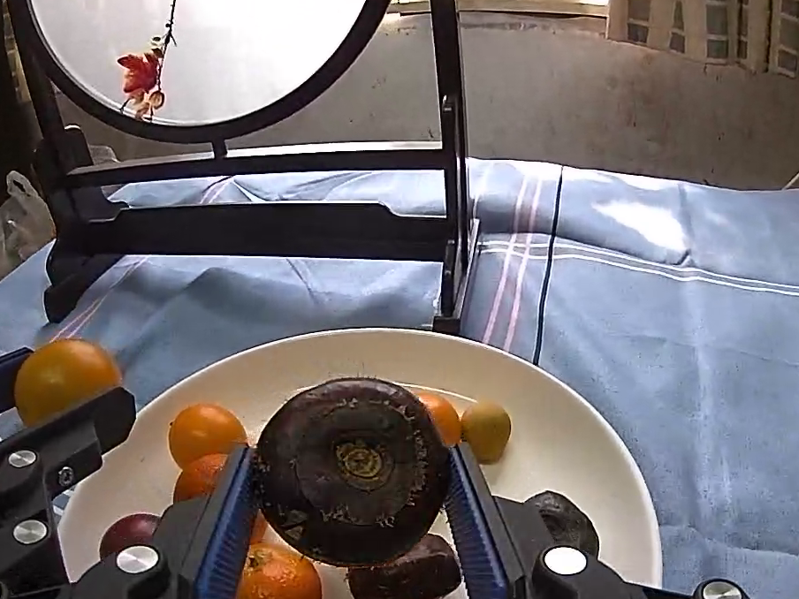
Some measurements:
Of the pair the orange @ (63, 374) and the dark round fruit @ (352, 458), the one farther out is the orange.
The dark round fruit @ (352, 458) measures 41 mm across.
